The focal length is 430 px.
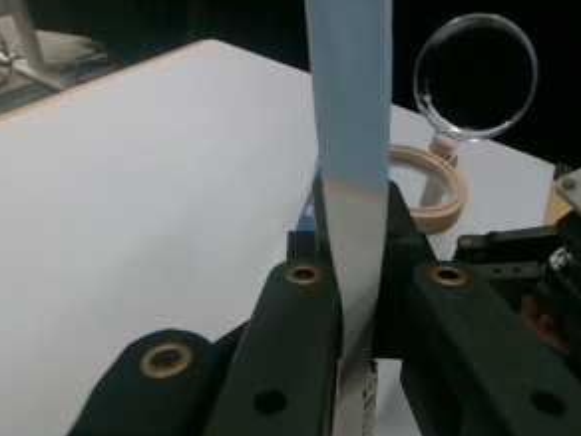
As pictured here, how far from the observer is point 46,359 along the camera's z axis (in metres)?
0.263

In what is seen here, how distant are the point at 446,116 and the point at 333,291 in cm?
25.3

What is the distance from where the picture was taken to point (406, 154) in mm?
300

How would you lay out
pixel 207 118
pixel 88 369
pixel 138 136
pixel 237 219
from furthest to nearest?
pixel 207 118, pixel 138 136, pixel 237 219, pixel 88 369

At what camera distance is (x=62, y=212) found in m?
0.356

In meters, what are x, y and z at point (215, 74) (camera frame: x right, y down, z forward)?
(-0.095, -0.186, 0.568)

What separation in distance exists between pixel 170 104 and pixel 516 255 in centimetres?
40.3

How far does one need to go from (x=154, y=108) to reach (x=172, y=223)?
0.190m

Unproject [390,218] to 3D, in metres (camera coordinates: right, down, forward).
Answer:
(0.023, 0.000, 0.098)

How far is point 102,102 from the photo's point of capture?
48.8 cm

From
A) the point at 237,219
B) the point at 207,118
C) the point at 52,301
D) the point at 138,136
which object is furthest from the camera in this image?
the point at 207,118

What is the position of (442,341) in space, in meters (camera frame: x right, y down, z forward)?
(0.023, 0.019, 0.063)

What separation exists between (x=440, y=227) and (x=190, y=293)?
17.6cm

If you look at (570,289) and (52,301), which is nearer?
(570,289)

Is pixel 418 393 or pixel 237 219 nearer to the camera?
pixel 418 393

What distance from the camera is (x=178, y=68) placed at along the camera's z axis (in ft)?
1.878

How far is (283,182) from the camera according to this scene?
41.2 centimetres

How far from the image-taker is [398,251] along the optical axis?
8.7cm

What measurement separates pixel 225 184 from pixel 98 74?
181.6cm

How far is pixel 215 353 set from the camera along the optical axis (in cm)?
6.4

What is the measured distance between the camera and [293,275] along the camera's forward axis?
81 mm

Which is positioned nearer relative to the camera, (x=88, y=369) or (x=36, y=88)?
(x=88, y=369)

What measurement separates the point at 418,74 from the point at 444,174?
0.234 ft
